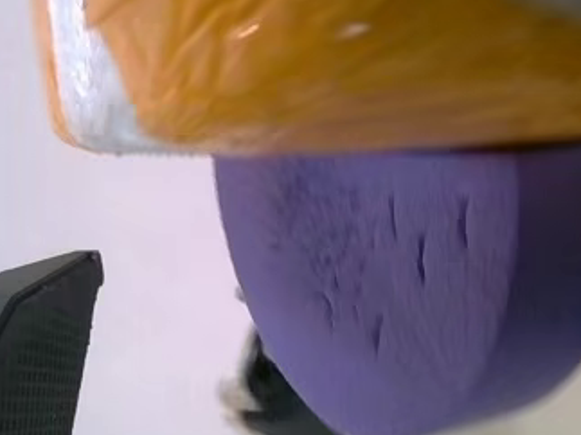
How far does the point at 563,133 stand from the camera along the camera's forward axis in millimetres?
63

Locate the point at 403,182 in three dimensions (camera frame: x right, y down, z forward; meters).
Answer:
(0.012, -0.004, 0.077)

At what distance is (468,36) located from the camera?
0.170 ft

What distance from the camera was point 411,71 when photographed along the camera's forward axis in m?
0.053

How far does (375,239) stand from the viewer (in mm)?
86

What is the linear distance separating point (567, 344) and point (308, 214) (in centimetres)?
3.7

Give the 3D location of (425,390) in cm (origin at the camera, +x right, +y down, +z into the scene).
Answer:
(1.6, 2.1, 8.5)

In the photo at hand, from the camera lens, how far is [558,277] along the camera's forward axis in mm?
73

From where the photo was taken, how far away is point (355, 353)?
9.8 centimetres

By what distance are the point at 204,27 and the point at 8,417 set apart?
0.044m

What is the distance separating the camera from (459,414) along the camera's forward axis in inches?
3.24

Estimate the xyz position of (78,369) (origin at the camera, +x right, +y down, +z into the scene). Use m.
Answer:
(-0.029, 0.021, 0.097)

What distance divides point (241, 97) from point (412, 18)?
0.015 metres

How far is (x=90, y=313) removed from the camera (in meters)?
0.103

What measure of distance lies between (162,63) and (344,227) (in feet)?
0.124

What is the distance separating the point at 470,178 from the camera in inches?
2.72

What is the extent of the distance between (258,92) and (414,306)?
3.7 cm

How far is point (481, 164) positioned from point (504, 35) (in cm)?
1.8
